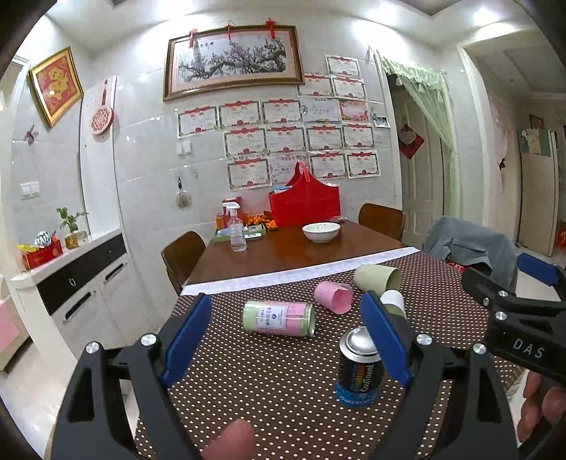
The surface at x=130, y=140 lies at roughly 1.120 m from the camera.
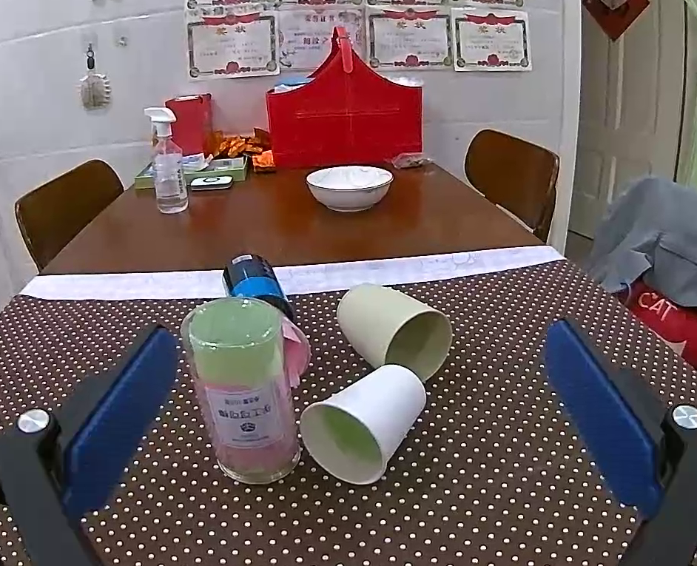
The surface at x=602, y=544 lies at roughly 0.246 m from the camera.
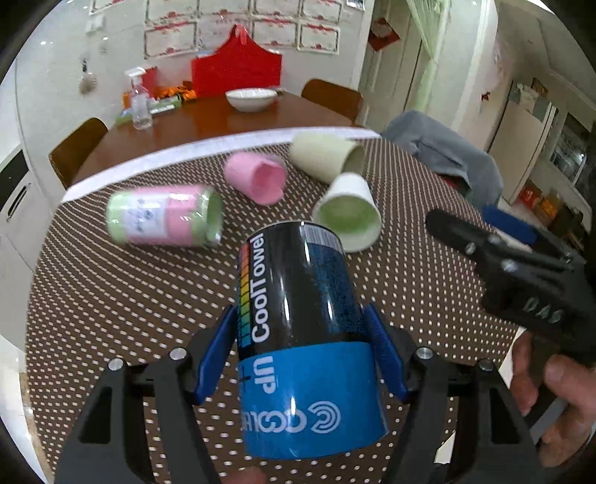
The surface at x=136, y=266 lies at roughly 0.213 m from the camera.
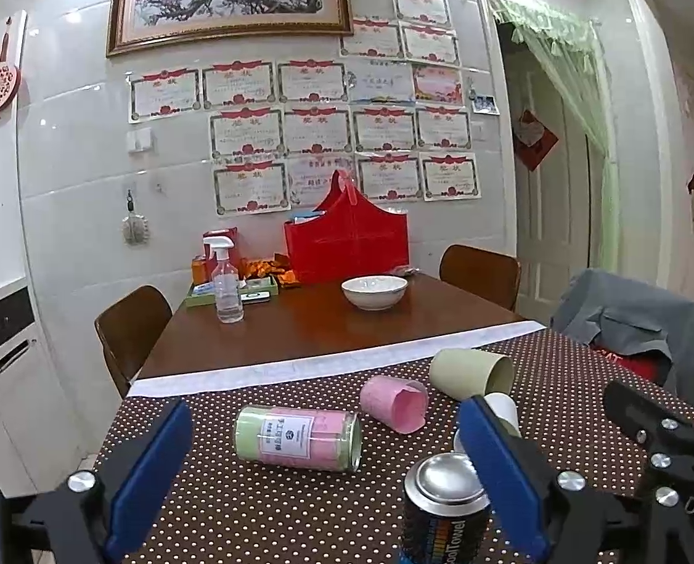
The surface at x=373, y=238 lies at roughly 1.285 m from the camera.
